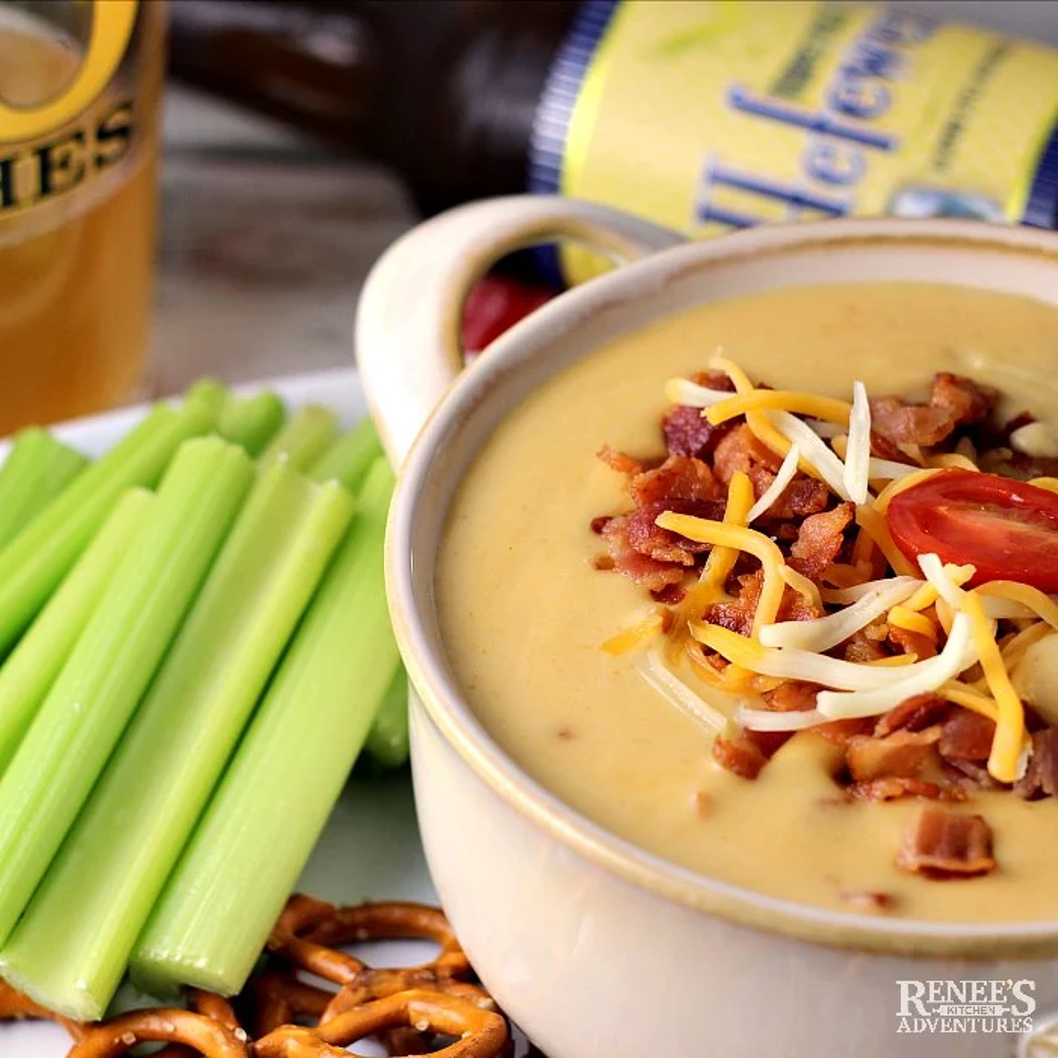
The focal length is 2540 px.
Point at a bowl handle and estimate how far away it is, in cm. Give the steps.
Position in the image: (443, 289)
Opposite edges: (361, 374), (579, 201)
Apparent size = sqrt((579 - 361)**2 + (374 - 201)**2) = 278 px
Actual size ~ 4.4 cm
Depth = focal length * actual size / apparent size = 2540 * 4.4 / 278 = 40.2 cm
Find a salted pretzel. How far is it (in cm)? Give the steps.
Position in the image: (360, 924)
Opposite edges: (272, 933), (458, 942)
Apparent size = sqrt((458 - 272)**2 + (942 - 933)**2) = 186 px
Actual size ~ 2.8 cm
Depth = focal length * actual size / apparent size = 2540 * 2.8 / 186 = 38.2 cm
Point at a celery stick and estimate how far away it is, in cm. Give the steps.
Position in the image: (278, 773)
Opposite edges: (170, 990), (392, 478)
Apparent size = sqrt((392 - 170)**2 + (990 - 478)**2) = 558 px
Actual size ~ 8.4 cm
Depth = focal length * actual size / apparent size = 2540 * 8.4 / 558 = 38.2 cm
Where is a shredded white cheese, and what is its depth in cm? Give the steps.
Position in the image: (839, 620)
Opposite edges: (765, 646), (918, 585)
Apparent size = sqrt((918 - 765)**2 + (646 - 585)**2) = 165 px
Actual size ~ 2.1 cm
Depth = focal length * actual size / apparent size = 2540 * 2.1 / 165 = 32.3 cm
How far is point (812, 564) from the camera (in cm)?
33.9
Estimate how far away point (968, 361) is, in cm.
38.4
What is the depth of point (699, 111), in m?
0.527
